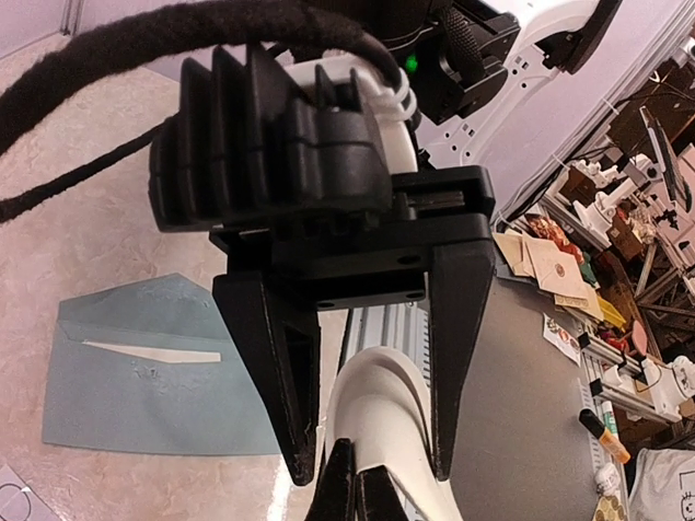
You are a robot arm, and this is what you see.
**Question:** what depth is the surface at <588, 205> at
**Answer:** roughly 1.222 meters

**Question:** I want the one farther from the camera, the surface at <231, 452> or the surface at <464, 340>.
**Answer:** the surface at <231, 452>

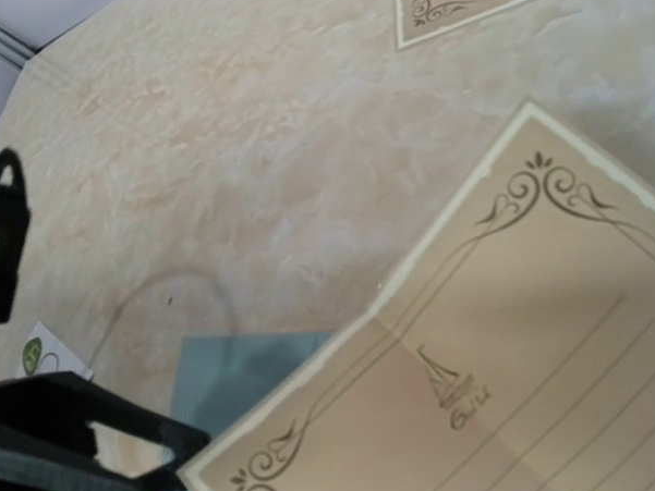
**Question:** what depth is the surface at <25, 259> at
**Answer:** roughly 0.497 meters

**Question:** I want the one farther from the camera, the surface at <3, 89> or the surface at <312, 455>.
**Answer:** the surface at <3, 89>

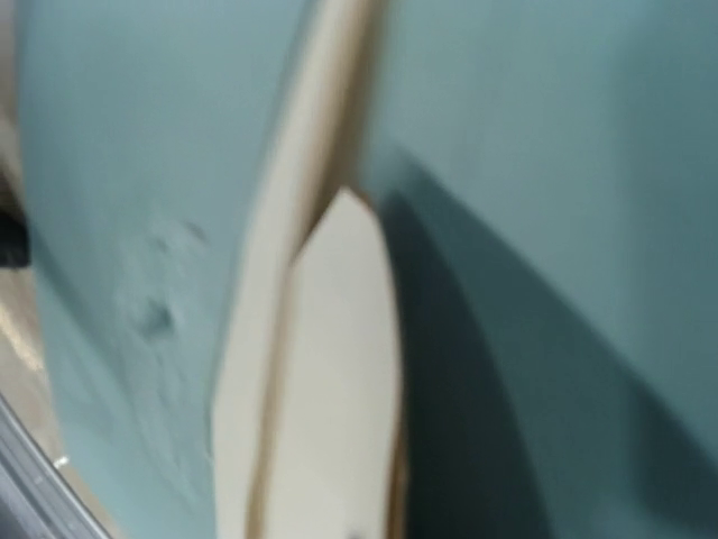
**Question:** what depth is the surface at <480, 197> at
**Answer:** roughly 0.063 meters

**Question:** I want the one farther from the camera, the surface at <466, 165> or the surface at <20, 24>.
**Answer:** the surface at <20, 24>

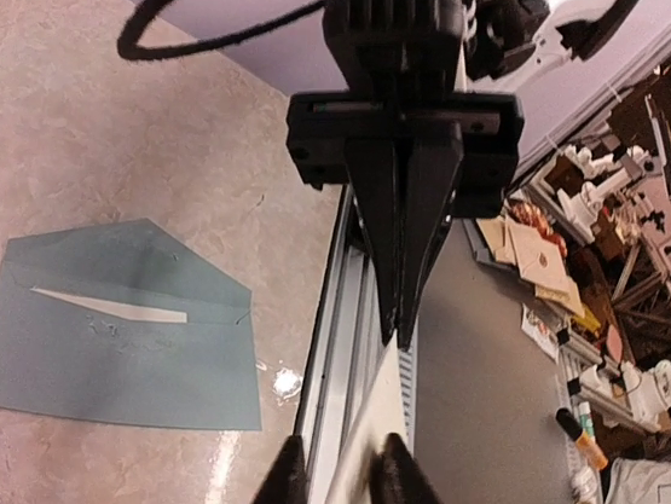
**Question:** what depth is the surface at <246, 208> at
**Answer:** roughly 0.452 meters

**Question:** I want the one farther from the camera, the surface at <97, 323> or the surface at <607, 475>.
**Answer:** the surface at <607, 475>

